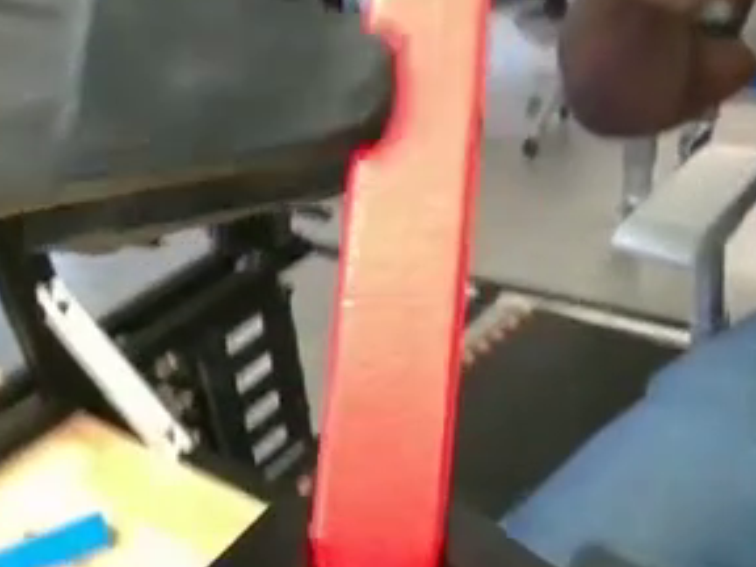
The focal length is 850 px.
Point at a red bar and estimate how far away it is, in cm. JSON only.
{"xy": [389, 421], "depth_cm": 9.5}
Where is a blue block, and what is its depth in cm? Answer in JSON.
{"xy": [61, 547], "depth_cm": 52.7}
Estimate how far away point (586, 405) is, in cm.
161.9
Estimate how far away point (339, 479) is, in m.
0.095
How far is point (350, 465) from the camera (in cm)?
9.5
